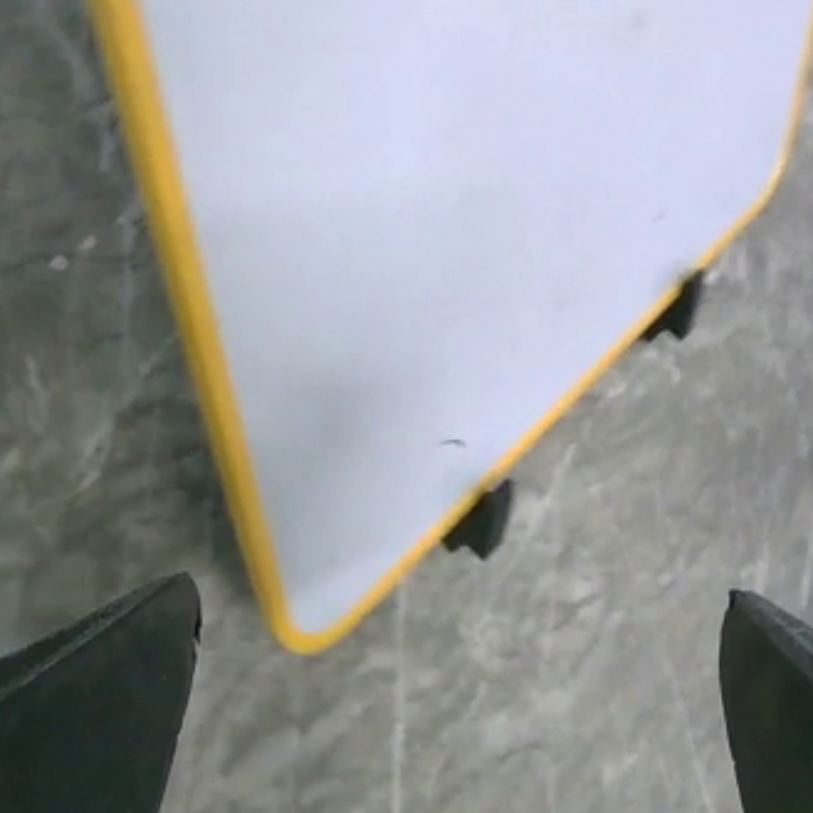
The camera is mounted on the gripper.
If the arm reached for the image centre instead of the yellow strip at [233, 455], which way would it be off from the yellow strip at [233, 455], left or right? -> right
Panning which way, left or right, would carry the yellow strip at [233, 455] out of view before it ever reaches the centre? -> right
